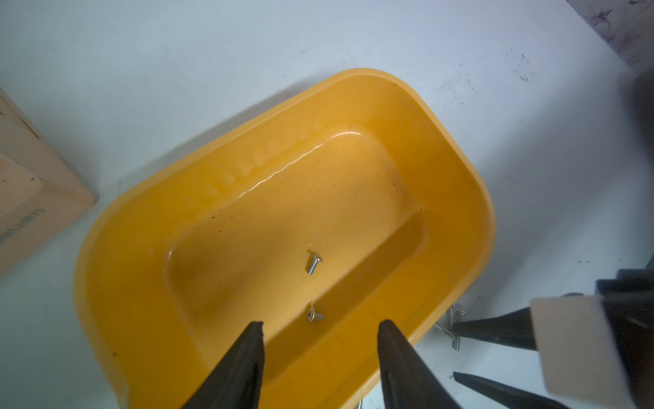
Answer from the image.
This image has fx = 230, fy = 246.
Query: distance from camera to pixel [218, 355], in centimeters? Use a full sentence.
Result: The estimated depth of pixel [218, 355] from the camera is 17.4 cm.
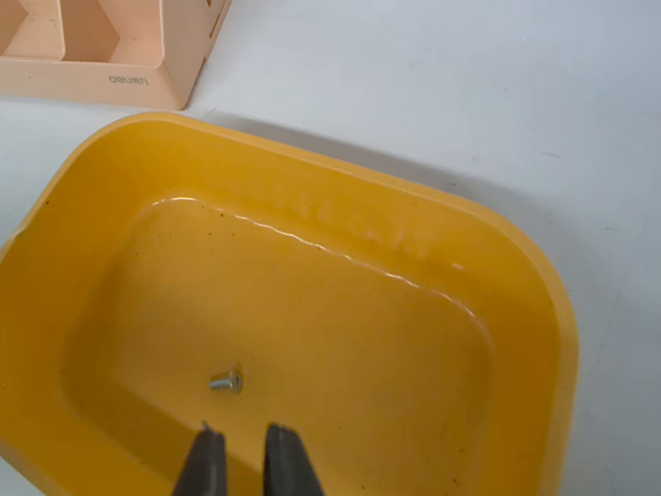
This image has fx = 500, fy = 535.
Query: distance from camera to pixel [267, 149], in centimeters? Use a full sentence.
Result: The estimated depth of pixel [267, 149] from the camera is 23.6 cm.
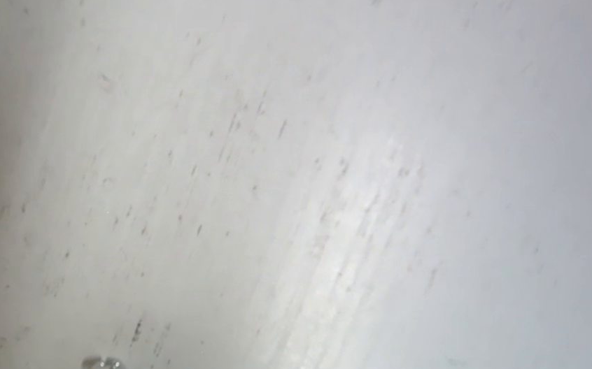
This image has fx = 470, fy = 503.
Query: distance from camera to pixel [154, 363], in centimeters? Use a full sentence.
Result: The estimated depth of pixel [154, 363] from the camera is 9.5 cm.
